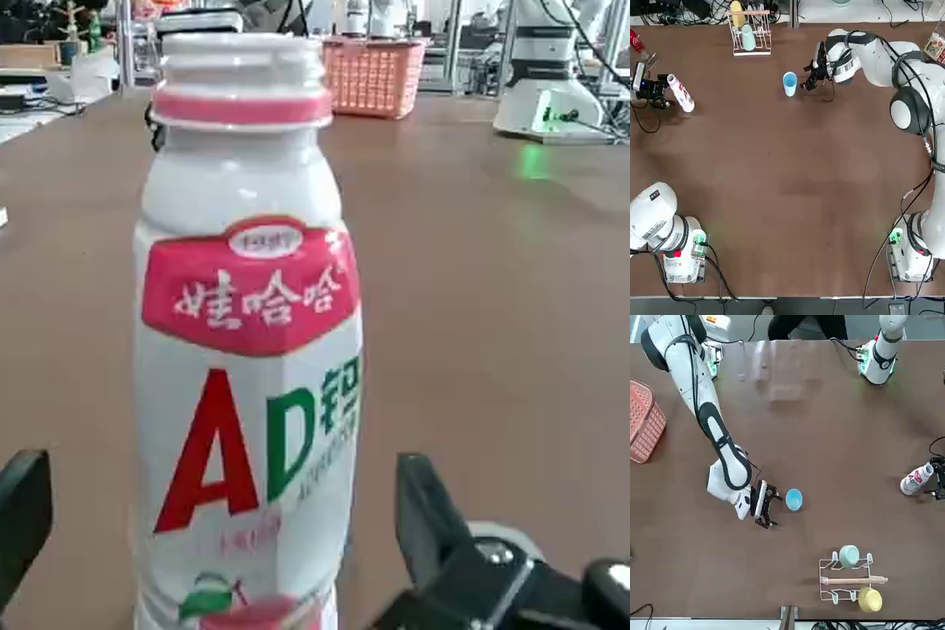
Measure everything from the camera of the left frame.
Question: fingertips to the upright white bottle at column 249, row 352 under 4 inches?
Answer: Yes.

